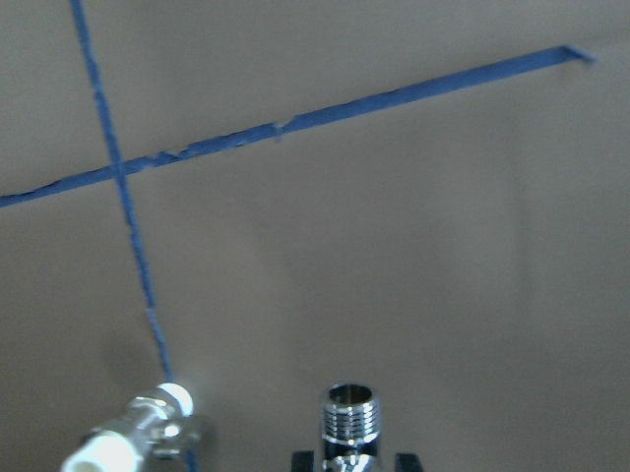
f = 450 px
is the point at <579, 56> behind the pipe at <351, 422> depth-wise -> Yes
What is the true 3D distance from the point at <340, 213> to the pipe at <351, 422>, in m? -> 0.167
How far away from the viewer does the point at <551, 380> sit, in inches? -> 11.0
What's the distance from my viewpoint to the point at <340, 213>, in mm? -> 300
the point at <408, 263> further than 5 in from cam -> Yes
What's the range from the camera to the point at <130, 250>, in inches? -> 13.4
